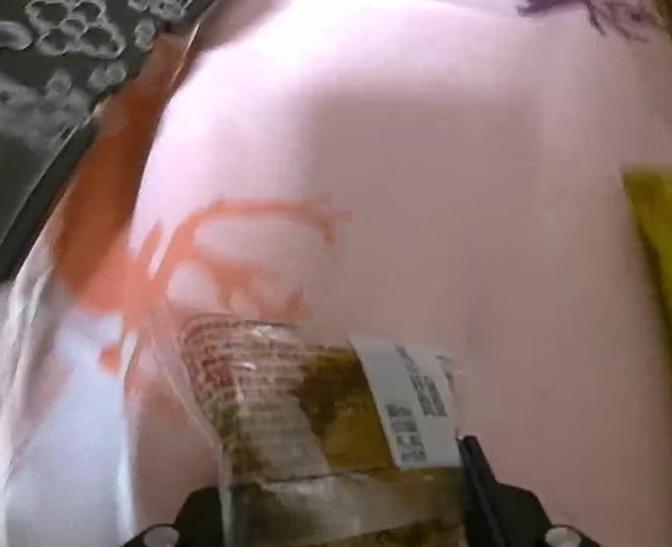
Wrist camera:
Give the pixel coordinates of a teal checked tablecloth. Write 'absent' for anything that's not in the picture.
absent

Find the depth of the pink patterned cloth @ (437, 148). (in centimeters) A rough figure will do. Leave out the unit. Write 'absent' for anything that's not in the picture.
18

